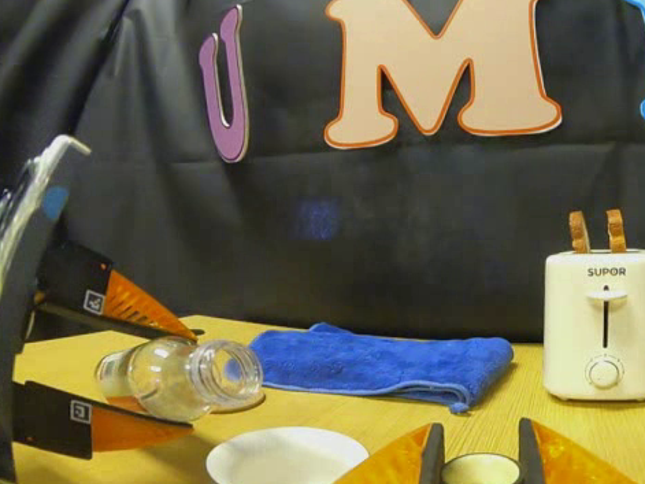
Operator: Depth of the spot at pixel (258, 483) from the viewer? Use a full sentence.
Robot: The distance between the lens and the spot at pixel (258, 483) is 21.0 centimeters.
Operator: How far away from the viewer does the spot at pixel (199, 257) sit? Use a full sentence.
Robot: In camera coordinates, the spot at pixel (199, 257) has a depth of 99.9 centimeters.
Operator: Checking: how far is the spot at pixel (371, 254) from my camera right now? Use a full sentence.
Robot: From where the picture was taken, the spot at pixel (371, 254) is about 76.8 centimeters away.
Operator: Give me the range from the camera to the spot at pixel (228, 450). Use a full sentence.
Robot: The estimated depth of the spot at pixel (228, 450) from the camera is 23.2 centimeters.
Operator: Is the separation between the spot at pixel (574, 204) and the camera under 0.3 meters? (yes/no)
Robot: No
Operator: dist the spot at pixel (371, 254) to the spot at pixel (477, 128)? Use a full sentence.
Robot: The vector from the spot at pixel (371, 254) to the spot at pixel (477, 128) has a length of 30.4 centimeters.
